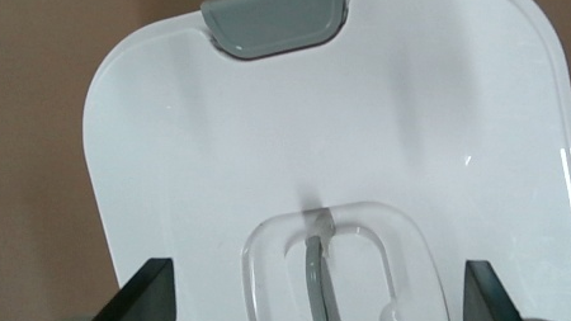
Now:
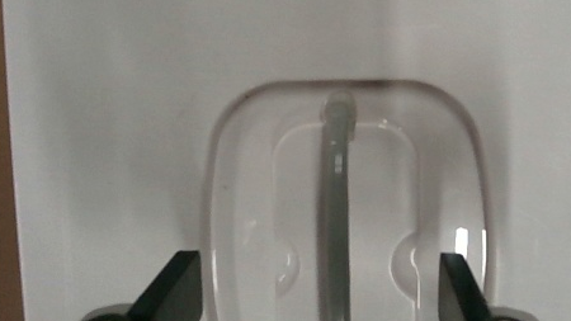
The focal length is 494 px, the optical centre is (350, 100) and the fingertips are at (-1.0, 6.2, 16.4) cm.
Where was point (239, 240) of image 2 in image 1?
out of view
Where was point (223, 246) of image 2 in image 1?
out of view
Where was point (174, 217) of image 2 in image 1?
[230, 315]
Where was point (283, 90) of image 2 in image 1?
[284, 217]
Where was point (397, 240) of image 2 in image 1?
[381, 306]
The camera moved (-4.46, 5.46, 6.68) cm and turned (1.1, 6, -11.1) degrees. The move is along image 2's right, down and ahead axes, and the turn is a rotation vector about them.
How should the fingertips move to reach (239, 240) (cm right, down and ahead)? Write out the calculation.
Match in image 1: out of view, so can't triangulate
Estimated depth: about 16.7 cm
Right of the camera = (x - centre x) * depth / focal length = (239 - 350) * 16.7 / 494 = -3.8 cm
Down from the camera = (y - centre y) * depth / focal length = (240 - 100) * 16.7 / 494 = 4.7 cm
Offset = (right, down, depth) - fingertips = (-3.8, 4.7, 16.7) - (-1.0, 6.2, 16.4) = (-2.8, -1.5, 0.3) cm
Between the fingers? maybe
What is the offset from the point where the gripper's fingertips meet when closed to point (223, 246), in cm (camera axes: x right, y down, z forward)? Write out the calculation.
Match in image 1: out of view, so can't triangulate
Estimated depth: about 16.8 cm
Right of the camera = (x - centre x) * depth / focal length = (223 - 350) * 16.8 / 494 = -4.3 cm
Down from the camera = (y - centre y) * depth / focal length = (246 - 100) * 16.8 / 494 = 5.0 cm
Offset = (right, down, depth) - fingertips = (-4.3, 5.0, 16.8) - (-1.0, 6.2, 16.4) = (-3.3, -1.2, 0.4) cm
Between the fingers? maybe
